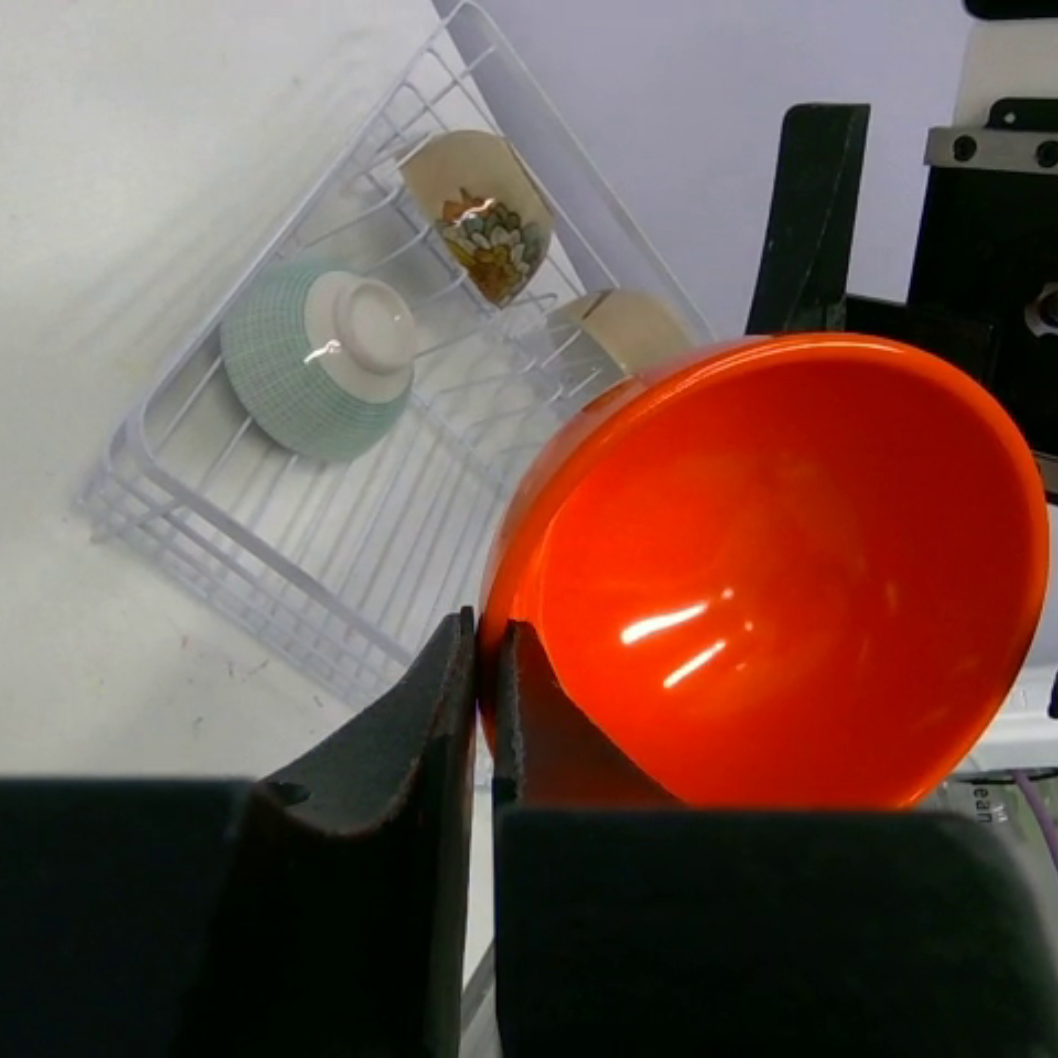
Need depth of the pale mint bowl at <318, 342> from the camera. Use cm. Use a full sentence. The estimated depth of the pale mint bowl at <318, 342> from the camera is 42.0 cm.
Can you tell whether the pale mint bowl at <318, 342> is broader than 5 cm? yes
In this picture, how far from the camera is the orange bowl at <768, 560>, in cm? Use a full sentence. The orange bowl at <768, 560> sits 19.1 cm from the camera.
how far away is the dish rack from the camera in this shot
Use cm. Use a full sentence. The dish rack sits 48.3 cm from the camera.
